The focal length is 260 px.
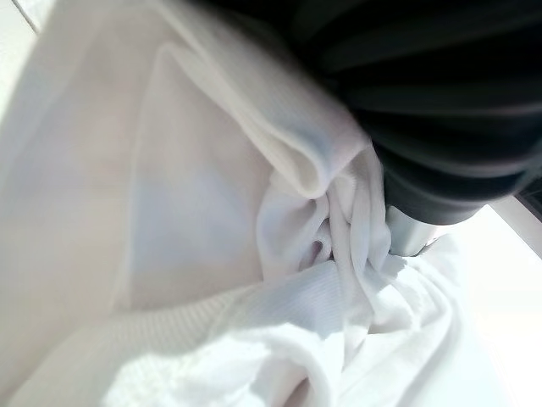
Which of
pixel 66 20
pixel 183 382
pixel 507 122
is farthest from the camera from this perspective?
pixel 66 20

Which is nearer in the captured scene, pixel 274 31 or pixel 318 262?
pixel 274 31

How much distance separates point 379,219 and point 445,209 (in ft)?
0.058

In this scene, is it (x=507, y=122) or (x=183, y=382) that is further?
(x=183, y=382)

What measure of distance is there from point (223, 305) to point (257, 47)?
0.213 feet

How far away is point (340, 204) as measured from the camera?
0.078 m

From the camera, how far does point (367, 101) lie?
0.171 feet

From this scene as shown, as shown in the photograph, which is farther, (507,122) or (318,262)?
(318,262)

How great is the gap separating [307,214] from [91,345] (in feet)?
0.255

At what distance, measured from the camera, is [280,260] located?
0.086 metres

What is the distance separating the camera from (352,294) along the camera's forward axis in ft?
0.293

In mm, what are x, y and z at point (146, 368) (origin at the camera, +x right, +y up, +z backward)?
(-35, -39, -70)

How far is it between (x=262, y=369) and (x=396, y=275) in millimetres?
61

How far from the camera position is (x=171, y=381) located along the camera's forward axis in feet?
0.223

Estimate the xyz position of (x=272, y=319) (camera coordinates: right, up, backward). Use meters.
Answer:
(-0.002, -0.028, -0.074)

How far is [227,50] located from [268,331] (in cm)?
6.8

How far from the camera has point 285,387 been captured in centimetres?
8.0

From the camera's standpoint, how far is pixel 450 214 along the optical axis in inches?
2.71

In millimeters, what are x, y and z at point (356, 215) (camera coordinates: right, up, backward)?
(23, 1, -77)

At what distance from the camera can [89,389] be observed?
0.070 metres

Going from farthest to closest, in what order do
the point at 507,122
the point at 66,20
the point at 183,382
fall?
the point at 66,20 → the point at 183,382 → the point at 507,122

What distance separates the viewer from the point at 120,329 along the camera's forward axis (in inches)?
3.16
